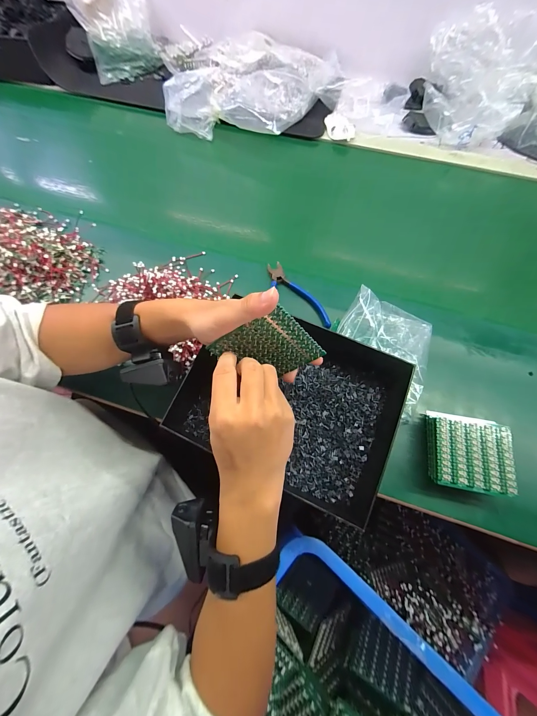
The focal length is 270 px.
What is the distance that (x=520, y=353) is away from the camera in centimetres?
40.9

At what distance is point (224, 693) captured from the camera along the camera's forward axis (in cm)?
21.9

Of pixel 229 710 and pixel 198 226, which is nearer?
pixel 229 710

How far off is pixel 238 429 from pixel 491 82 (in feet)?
2.952

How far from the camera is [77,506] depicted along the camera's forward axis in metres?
0.231

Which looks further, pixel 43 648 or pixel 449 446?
pixel 449 446

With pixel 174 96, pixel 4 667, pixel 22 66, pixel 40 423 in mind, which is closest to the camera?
pixel 4 667

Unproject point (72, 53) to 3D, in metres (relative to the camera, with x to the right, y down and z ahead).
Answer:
(-0.510, -0.790, 0.702)

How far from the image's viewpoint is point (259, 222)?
0.709 meters

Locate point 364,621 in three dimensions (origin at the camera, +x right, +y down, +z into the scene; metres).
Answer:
(0.165, 0.454, 0.466)

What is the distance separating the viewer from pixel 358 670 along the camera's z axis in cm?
40.6

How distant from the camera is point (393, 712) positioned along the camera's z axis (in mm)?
426

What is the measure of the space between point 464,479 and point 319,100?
33.17 inches

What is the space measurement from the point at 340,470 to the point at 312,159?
67.7 centimetres

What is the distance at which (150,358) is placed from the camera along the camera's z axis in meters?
0.302

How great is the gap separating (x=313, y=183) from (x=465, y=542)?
95.9cm

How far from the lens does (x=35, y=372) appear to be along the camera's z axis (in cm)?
29.2

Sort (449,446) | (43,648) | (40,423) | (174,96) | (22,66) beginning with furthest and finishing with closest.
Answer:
(22,66) → (174,96) → (449,446) → (40,423) → (43,648)

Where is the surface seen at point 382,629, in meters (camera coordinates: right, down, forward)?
(0.192, 0.460, 0.457)

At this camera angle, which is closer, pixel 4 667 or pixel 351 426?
pixel 4 667

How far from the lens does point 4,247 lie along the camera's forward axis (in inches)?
16.88

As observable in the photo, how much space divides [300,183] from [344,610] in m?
0.868

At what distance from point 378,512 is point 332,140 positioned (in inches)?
35.23
